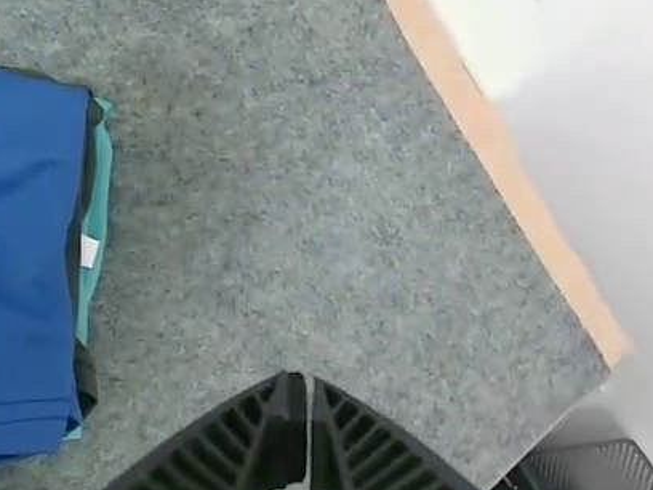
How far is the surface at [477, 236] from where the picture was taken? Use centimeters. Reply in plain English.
The camera is separated from the surface at [477, 236] by 45.3 centimetres.
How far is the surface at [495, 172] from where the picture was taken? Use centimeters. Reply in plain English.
The camera is separated from the surface at [495, 172] by 47.9 centimetres.
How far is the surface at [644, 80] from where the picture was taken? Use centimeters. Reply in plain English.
The camera is separated from the surface at [644, 80] by 48.9 centimetres.
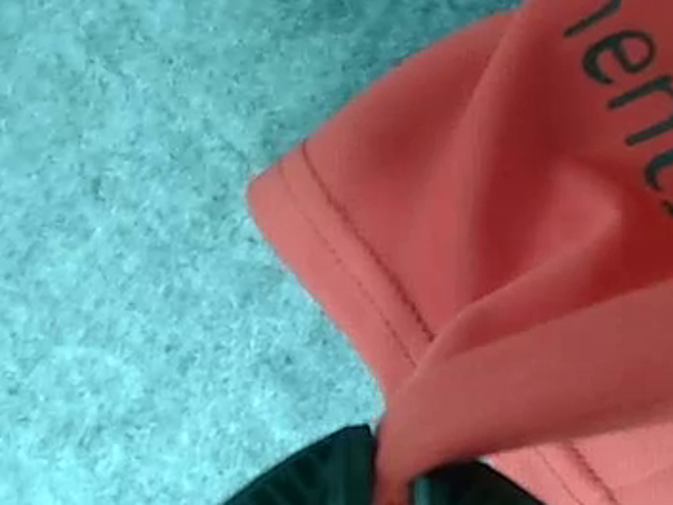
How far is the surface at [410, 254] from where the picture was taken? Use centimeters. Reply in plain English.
The camera is separated from the surface at [410, 254] by 16.6 centimetres.
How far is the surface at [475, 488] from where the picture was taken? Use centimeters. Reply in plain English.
The camera is separated from the surface at [475, 488] by 11.5 centimetres.
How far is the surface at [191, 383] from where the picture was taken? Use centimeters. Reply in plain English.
The camera is separated from the surface at [191, 383] by 21.5 centimetres.
